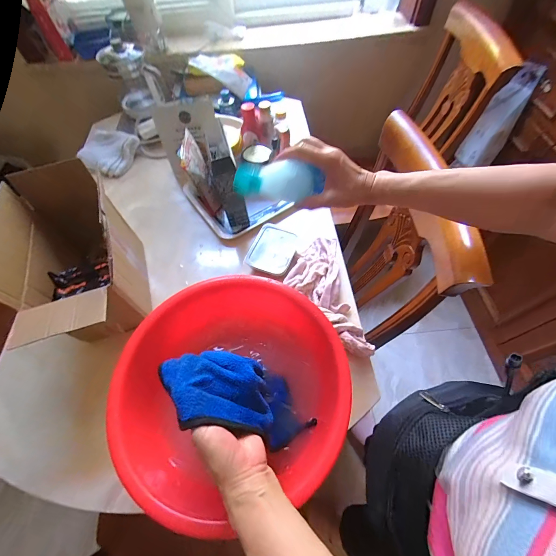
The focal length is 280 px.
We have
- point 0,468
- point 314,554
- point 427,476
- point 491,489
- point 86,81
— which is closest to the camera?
point 491,489

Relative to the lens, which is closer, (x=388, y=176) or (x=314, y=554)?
(x=314, y=554)

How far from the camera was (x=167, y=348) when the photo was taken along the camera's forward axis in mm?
520

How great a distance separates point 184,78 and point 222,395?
111.9 cm

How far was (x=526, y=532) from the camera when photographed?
178 millimetres

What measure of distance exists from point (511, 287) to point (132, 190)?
4.904 ft

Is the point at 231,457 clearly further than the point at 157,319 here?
No

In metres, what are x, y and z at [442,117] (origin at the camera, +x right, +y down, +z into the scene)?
(0.654, -0.638, 1.121)

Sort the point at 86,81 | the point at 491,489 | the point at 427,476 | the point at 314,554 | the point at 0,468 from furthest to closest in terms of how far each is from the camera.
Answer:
the point at 86,81
the point at 0,468
the point at 427,476
the point at 314,554
the point at 491,489

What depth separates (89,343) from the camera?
24.97 inches

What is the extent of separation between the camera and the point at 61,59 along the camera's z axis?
1071 mm

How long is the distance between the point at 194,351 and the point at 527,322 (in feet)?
4.271

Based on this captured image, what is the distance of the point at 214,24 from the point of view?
1.107m

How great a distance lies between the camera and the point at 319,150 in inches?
15.98

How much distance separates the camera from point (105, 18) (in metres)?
1.021

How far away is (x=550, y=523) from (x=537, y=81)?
1.446 metres

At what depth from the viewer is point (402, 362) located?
1353 mm

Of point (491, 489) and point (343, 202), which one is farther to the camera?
point (343, 202)

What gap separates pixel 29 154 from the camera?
126.8 centimetres

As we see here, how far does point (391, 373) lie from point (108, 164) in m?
1.424

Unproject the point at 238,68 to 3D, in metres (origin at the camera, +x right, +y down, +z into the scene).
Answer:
(-0.141, -0.753, 1.015)

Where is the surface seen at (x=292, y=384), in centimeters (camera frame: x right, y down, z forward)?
(2.7, 20.6, 54.3)

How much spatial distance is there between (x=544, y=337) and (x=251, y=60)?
63.13 inches
